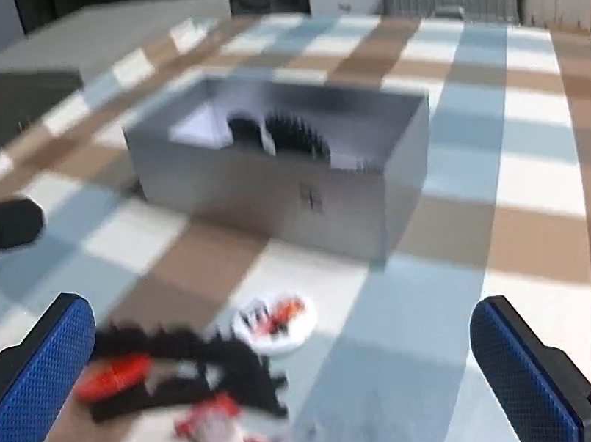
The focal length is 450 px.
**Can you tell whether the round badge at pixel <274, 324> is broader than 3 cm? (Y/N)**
Y

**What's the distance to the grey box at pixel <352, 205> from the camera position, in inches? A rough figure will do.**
I'd estimate 9 in.

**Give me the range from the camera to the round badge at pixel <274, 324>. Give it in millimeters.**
It's roughly 212 mm from the lens.

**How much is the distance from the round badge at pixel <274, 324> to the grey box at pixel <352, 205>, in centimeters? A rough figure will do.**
They're about 7 cm apart.

